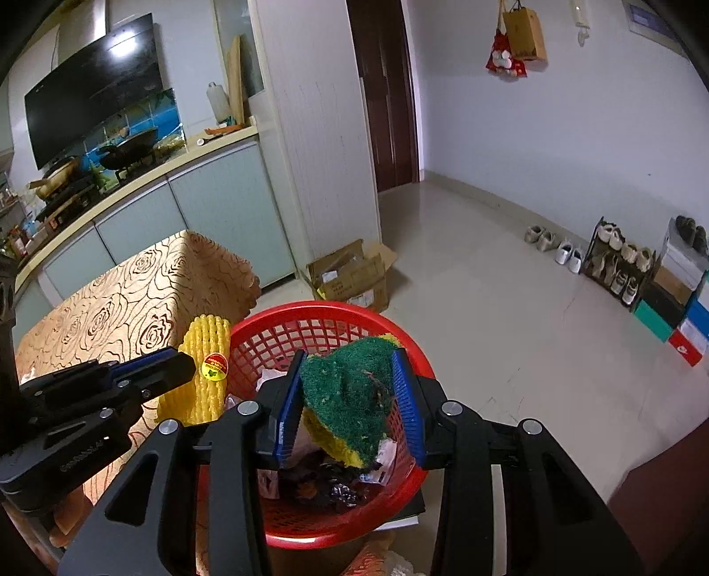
Operator: Of the surface at (514, 370) and the surface at (476, 278), which is a longer way from the camera?
Robot: The surface at (476, 278).
Operator: Which is the more faraway one, the surface at (193, 406) or the surface at (151, 262)?
Robot: The surface at (151, 262).
Operator: What's the camera's distance to the surface at (231, 390)? No need to be exact.
Robot: Approx. 23 centimetres.
Operator: How far away does the surface at (462, 146) sit from the point where this was shot? No need to be exact.
Robot: Approx. 168 centimetres.
Operator: How far into the scene is the surface at (249, 161), counting from the camera? No need to be exact.
Robot: Approx. 92 centimetres.
Operator: how far away is the surface at (249, 161) from the surface at (193, 406)
No need to be exact.
Robot: Approx. 103 centimetres.
